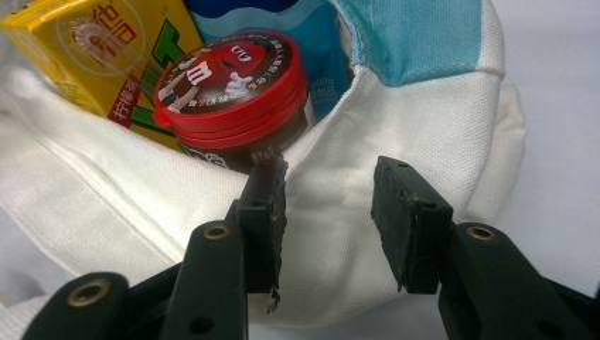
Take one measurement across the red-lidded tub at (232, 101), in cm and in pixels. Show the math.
Actual size ≈ 5.7 cm
Edge pixels: (177, 135), (300, 66)
Size in the image = √((300 - 177)² + (135 - 66)²) = 141 px
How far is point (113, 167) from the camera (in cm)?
11.1
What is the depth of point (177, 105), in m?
0.119
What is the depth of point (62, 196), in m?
0.116
